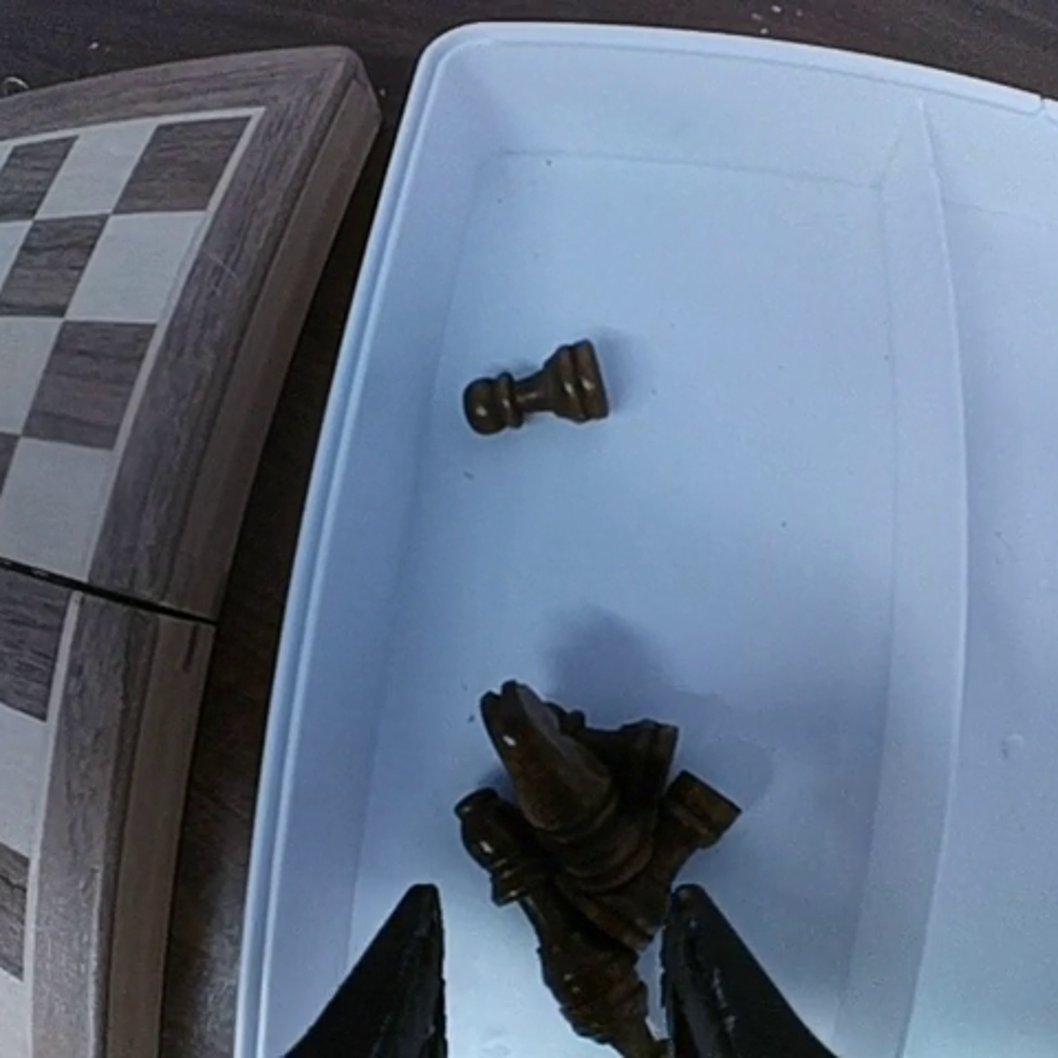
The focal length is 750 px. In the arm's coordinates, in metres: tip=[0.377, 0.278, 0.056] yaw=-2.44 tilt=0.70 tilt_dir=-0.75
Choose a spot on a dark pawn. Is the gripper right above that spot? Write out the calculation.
Dark pawn: pixel (567, 386)
Where the gripper would land: (568, 885)
Gap right in the picture ≈ 0.002 m
Gap up in the picture ≈ 0.090 m
Picture right, in the arm's axes = (cos(yaw), sin(yaw)) = (cos(-2.44), sin(-2.44)) = (-0.764, -0.645)
Picture up, in the arm's axes = (-sin(yaw), cos(yaw)) = (0.645, -0.764)
Move = gap right × picture right + gap up × picture up = 0.002 × (-0.764, -0.645) + 0.090 × (0.645, -0.764) = (0.057, -0.070) m
New position = tip + move = (0.377, 0.278) + (0.057, -0.070) = (0.434, 0.208) m
Length of the move = √(0.057² + (-0.070)²) = 0.090 m
Lined up (within 0.02 m)? 0.090 ≥ 0.02, so no
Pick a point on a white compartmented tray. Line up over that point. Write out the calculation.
White compartmented tray: pixel (891, 530)
Where the gripper would land: (568, 885)
Gap right in the picture ≈ 0.066 m
Gap up in the picture ≈ 0.064 m
Picture right, in the arm's axes = (cos(yaw), sin(yaw)) = (cos(-2.44), sin(-2.44)) = (-0.764, -0.645)
Picture up, in the arm's axes = (-sin(yaw), cos(yaw)) = (0.645, -0.764)
Move = gap right × picture right + gap up × picture up = 0.066 × (-0.764, -0.645) + 0.064 × (0.645, -0.764) = (-0.009, -0.091) m
New position = tip + move = (0.377, 0.278) + (-0.009, -0.091) = (0.368, 0.187) m
Length of the move = √((-0.009)² + (-0.091)²) = 0.091 m
Already lined up (within 0.02 m)? 0.091 ≥ 0.02, so no
